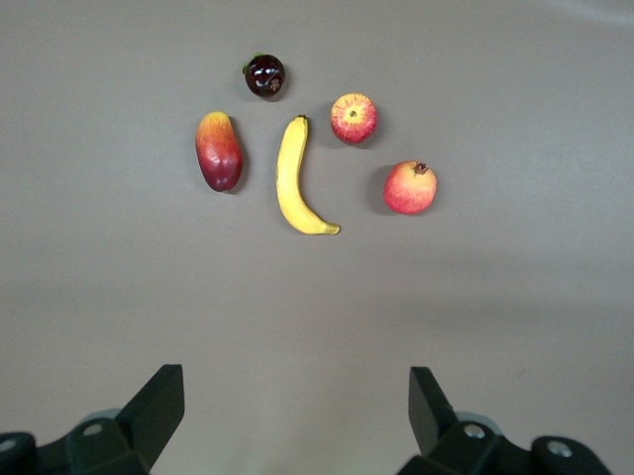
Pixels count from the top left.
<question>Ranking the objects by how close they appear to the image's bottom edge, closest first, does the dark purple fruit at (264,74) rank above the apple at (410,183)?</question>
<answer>no</answer>
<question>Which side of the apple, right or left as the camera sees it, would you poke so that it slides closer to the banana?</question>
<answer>right</answer>
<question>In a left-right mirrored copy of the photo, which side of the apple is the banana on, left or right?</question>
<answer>right</answer>
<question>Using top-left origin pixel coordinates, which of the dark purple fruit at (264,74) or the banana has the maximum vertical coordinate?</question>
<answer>the banana</answer>
